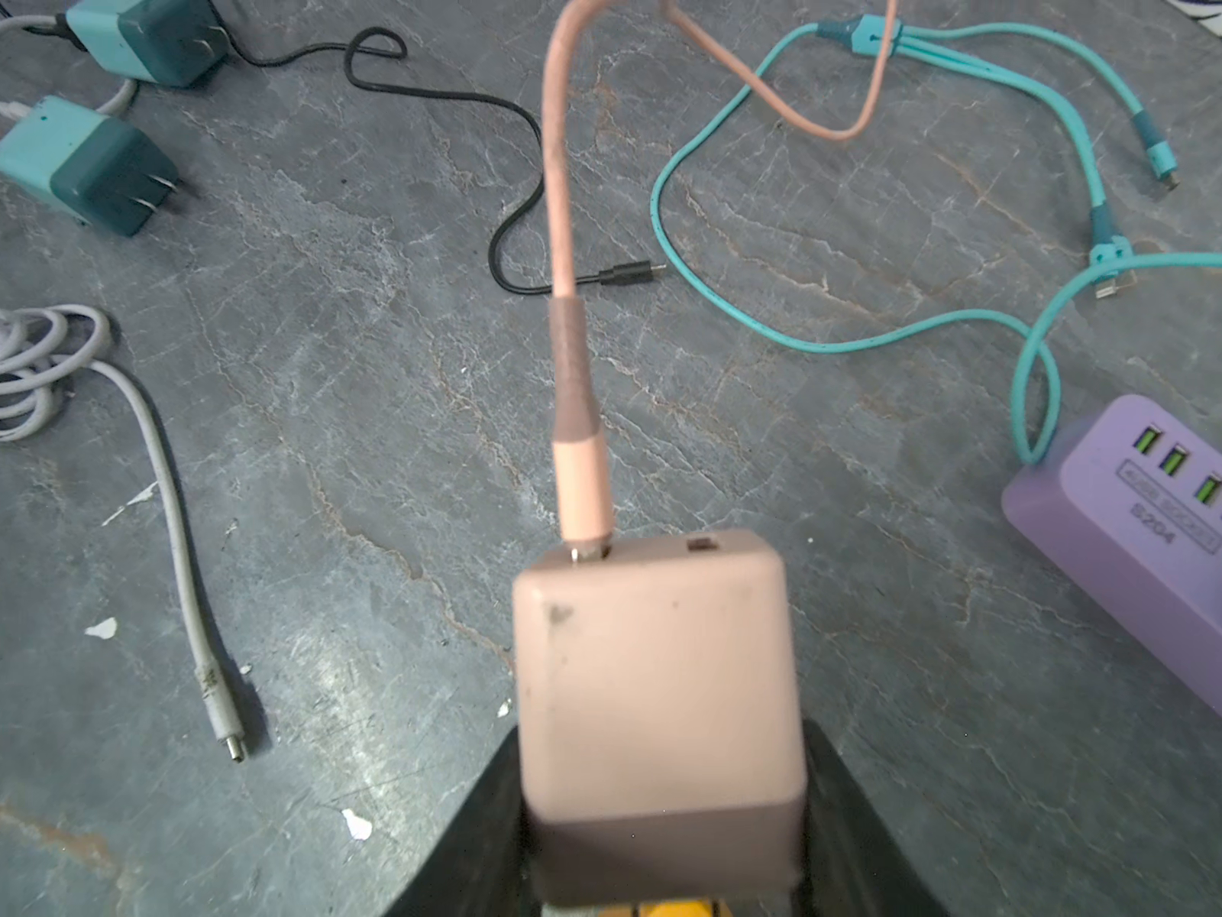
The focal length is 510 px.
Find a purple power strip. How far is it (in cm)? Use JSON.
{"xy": [1148, 545], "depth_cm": 15.9}
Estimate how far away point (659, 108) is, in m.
0.26
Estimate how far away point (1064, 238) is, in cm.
23.2
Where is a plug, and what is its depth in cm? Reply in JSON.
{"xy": [79, 157], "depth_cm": 21.7}
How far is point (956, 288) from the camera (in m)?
0.23
